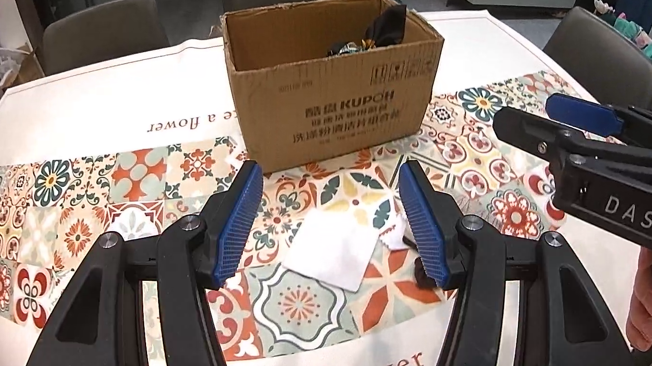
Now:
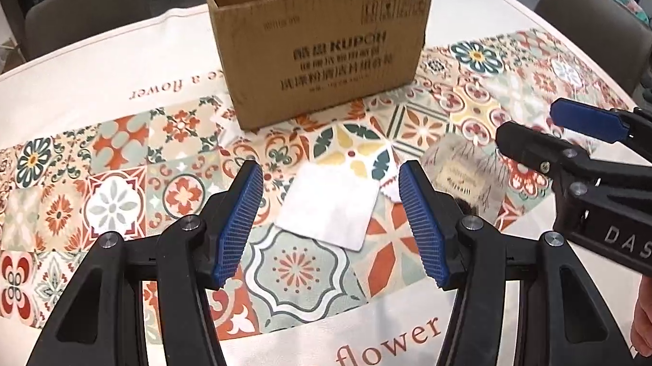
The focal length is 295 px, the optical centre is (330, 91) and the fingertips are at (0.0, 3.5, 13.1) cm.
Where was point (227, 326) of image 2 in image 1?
[234, 349]
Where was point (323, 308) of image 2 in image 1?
[320, 339]
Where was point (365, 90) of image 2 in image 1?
[372, 140]
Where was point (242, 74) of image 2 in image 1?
[257, 129]
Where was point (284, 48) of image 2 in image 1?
[297, 107]
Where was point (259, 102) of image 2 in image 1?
[272, 152]
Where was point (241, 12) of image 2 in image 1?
[257, 77]
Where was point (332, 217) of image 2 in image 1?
[334, 260]
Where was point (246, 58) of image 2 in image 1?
[261, 115]
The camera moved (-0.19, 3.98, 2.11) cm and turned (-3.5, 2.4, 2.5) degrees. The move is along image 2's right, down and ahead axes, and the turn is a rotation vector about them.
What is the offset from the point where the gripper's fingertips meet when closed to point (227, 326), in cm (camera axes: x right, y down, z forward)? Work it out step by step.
Match in image 1: (234, 349)
Lens distortion: too large to triangulate
Depth by eye ≈ 17.1 cm
Right of the camera ≈ -8.3 cm
Down from the camera ≈ 19.0 cm
From the fingertips = (right, down, depth) − fingertips = (-8.3, 19.0, 17.1) − (0.0, 3.5, 13.1) = (-8.3, 15.5, 4.0) cm
Between the fingers? no
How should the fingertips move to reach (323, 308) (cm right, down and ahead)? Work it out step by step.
Match in image 1: (320, 339)
Lens distortion: too large to triangulate
Depth by eye ≈ 19.0 cm
Right of the camera ≈ -0.6 cm
Down from the camera ≈ 17.4 cm
From the fingertips = (right, down, depth) − fingertips = (-0.6, 17.4, 19.0) − (0.0, 3.5, 13.1) = (-0.6, 13.9, 5.9) cm
Between the fingers? no
